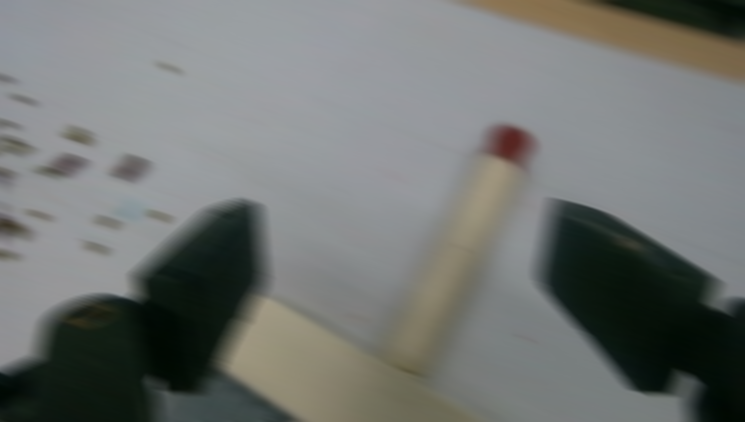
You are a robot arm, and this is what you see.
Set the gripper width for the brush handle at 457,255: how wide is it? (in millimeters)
24

